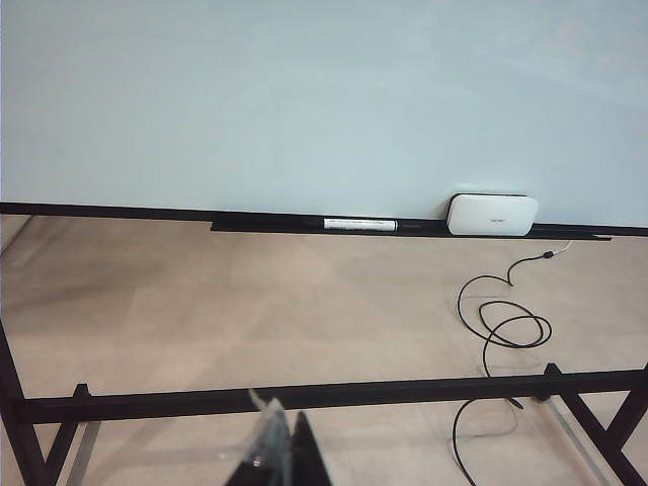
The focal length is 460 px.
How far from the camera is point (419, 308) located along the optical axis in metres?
1.65

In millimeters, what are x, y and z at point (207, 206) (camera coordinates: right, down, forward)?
(-170, -52, 623)

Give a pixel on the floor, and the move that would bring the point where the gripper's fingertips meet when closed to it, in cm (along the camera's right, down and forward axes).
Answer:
(305, 305), offset (-8.7, 17.5, 150.6)

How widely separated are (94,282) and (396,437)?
1.13 metres

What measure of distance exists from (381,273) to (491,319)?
0.44 metres

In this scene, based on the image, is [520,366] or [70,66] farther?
[520,366]

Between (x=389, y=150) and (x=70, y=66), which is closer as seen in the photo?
(x=70, y=66)

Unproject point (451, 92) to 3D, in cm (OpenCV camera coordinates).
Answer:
(15.2, -19.5, 59.2)

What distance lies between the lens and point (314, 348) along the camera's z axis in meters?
1.42

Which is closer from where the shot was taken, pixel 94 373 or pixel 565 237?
pixel 565 237

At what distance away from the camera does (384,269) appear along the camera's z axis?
185.1 centimetres

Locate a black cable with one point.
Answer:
(506, 324)

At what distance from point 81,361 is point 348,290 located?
88.2 cm

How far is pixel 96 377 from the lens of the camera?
4.085 ft

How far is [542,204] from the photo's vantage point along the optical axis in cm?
70.2

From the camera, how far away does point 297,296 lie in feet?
5.39

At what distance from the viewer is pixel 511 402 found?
1.30m

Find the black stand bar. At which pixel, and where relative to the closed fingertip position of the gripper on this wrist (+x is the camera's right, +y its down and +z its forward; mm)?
[324, 396], offset (-6, 239, 743)

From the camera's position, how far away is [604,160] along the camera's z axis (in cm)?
67.8

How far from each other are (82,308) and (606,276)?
203.6cm
